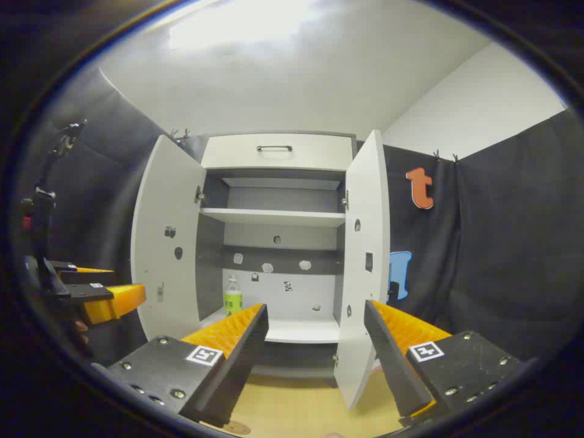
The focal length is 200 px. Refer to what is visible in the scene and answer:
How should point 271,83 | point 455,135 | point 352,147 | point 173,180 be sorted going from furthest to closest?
point 271,83, point 455,135, point 352,147, point 173,180

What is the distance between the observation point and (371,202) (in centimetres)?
35.7

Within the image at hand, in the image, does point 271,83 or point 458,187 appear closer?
point 458,187

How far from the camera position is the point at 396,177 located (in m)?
0.959

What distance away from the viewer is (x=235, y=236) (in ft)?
2.793

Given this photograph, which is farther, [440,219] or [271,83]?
[271,83]

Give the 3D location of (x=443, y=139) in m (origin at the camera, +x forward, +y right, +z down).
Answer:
(1.186, 1.283, -0.809)

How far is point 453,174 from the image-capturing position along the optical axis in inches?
37.90

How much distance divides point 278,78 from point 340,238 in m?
2.051

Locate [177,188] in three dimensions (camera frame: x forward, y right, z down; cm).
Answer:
(44.5, -30.3, -9.2)

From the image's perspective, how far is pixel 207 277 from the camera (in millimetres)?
646

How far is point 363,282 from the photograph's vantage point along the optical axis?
36.9 centimetres

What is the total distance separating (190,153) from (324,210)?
0.915 metres

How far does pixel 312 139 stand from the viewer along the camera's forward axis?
62.8cm

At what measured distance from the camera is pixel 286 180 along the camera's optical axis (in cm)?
74.8

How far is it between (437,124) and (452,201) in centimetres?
101.8

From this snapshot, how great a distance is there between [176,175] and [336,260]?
704 millimetres
